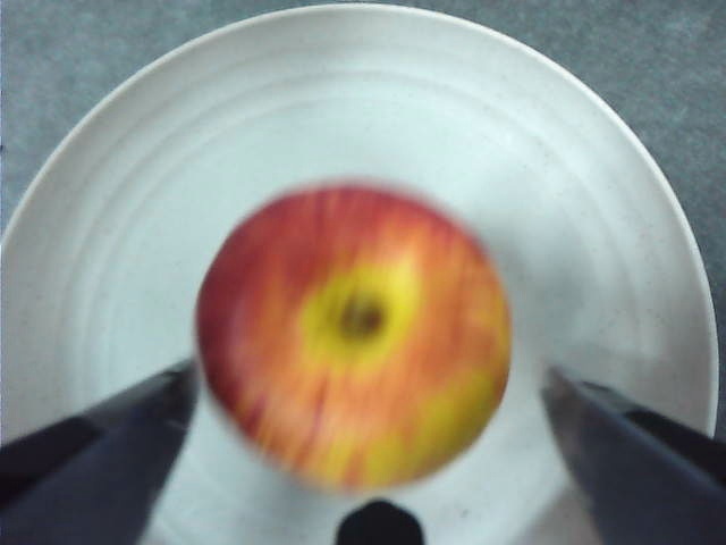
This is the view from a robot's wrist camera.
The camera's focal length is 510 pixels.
what's the in-plane offset to the apple from the tool tip's line
(in cm)
Answer:
0.3 cm left / 3.1 cm up
What lateral correction lines the TCP up with the plate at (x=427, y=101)? (in cm)
Answer:
1.8 cm right
How far must the end effector move forward until its tips are level with the plate? (in cm)
Answer:
Approx. 6.3 cm
distance camera the apple
(in cm)
Answer:
Approx. 9.4 cm
